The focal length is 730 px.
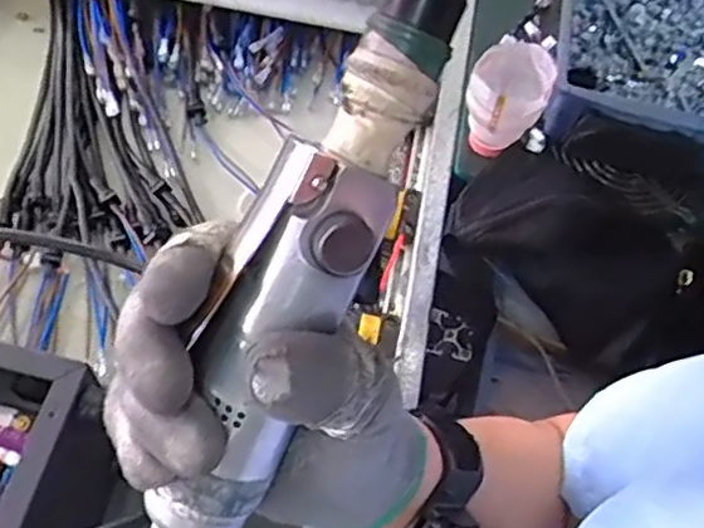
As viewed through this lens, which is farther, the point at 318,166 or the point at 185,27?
the point at 185,27

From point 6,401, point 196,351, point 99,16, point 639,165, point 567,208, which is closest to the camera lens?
point 196,351

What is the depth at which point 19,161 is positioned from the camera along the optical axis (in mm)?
731

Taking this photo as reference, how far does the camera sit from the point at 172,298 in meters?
0.217

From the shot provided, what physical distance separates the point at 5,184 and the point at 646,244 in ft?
1.989

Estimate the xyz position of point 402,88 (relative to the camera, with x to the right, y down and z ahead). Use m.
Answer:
(0.015, -0.051, 0.211)

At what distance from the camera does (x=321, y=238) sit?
0.720 ft

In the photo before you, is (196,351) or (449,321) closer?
(196,351)

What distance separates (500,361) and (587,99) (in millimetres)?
259

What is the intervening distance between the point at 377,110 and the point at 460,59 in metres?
0.572

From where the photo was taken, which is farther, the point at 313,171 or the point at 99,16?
the point at 99,16

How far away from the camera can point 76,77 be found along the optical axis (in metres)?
0.784

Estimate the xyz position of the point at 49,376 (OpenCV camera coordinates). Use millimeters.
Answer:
(-171, 63, 405)

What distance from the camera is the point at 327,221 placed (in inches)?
8.71

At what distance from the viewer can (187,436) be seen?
0.224 meters

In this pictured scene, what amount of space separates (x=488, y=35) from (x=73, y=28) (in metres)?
0.473

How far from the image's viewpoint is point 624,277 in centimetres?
63.0

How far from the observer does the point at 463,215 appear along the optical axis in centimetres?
59.0

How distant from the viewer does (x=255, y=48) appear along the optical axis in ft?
2.701

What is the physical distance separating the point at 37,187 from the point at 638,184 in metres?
0.588

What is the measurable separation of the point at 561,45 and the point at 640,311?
262 mm

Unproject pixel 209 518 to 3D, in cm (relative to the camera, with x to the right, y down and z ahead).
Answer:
(-4.8, 8.5, 24.5)

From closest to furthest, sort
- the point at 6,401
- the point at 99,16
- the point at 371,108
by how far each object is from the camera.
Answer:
the point at 371,108
the point at 6,401
the point at 99,16
